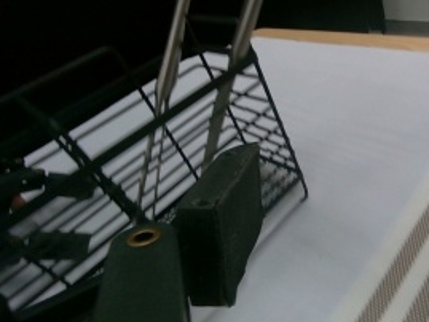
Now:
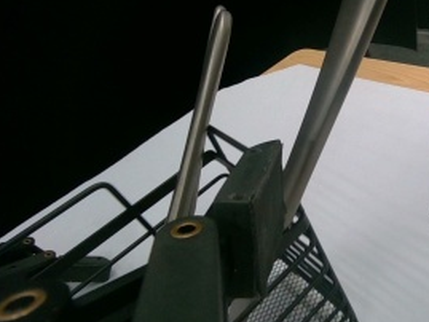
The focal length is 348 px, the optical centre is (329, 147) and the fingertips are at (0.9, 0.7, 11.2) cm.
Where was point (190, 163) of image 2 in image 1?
[172, 47]
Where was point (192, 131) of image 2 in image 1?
[173, 18]
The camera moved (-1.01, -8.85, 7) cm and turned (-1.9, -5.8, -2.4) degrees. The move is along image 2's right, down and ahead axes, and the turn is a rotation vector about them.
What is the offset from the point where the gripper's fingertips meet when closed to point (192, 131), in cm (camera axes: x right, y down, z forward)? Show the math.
Same point in image 1: (173, 18)
Lens distortion: small
Corrected for the turn = (173, 18) rotated by (1.9, 5.8, 2.4) degrees = (217, 4)
Parallax in y = 4 − 131 = -127 px
Pixels from centre = 4 − 147 = -143 px
Depth = (focal length × move down − pixels from centre × move ahead) / parallax = (348 × (-8.85) − (-143) × 7) / (-127) = (-3079.8 − (-1001)) / (-127) = -2078.8 / (-127) = 16.4 cm
Right of the camera = (x − centre x) × depth / focal length = (192 − 329) × 16.4 / 348 = -6.5 cm
Down from the camera = (y − centre y) × depth / focal length = (131 − 147) × 16.4 / 348 = -0.8 cm
Offset = (right, down, depth) − fingertips = (-6.5, -0.8, 16.4) − (0.9, 0.7, 11.2) = (-7.4, -1.5, 5.2) cm
Between the fingers? no
